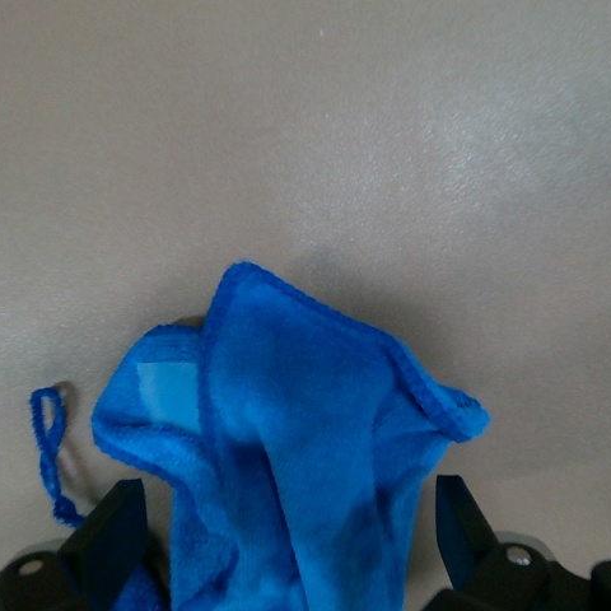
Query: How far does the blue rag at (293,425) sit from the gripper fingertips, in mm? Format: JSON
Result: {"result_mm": 39}
